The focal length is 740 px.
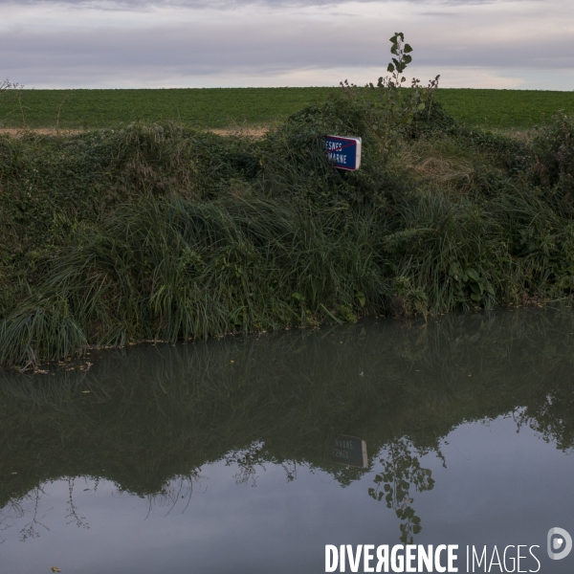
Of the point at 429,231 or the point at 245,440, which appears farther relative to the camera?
the point at 429,231

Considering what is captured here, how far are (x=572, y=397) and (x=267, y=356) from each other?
10.5 ft

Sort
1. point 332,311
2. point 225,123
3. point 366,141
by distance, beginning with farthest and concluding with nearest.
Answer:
point 225,123, point 366,141, point 332,311

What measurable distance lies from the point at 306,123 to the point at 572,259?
4623 millimetres

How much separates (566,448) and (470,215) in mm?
5204

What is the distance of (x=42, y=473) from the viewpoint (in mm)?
5676

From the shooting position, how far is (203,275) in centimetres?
900

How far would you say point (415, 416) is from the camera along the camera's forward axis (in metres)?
6.67

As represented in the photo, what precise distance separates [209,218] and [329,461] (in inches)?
184

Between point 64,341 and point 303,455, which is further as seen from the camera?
point 64,341

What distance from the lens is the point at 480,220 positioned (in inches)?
420

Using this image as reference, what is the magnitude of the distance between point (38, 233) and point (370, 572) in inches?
272

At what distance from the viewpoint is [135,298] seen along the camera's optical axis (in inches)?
347

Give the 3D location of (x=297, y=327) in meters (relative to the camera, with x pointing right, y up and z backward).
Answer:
(0.13, -0.51, -9.37)

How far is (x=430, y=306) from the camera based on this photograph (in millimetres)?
10062

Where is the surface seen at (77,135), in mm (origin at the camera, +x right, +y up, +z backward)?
(-3255, 2361, -11539)

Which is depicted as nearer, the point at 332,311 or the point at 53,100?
the point at 332,311

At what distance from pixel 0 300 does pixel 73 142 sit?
3394 mm

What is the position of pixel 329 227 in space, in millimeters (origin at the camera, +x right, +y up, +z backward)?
(597, 838, -10391)

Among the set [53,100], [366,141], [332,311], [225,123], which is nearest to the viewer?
[332,311]

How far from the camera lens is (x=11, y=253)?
9.30 metres

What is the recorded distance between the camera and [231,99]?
43.3 meters

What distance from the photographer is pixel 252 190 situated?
10711mm
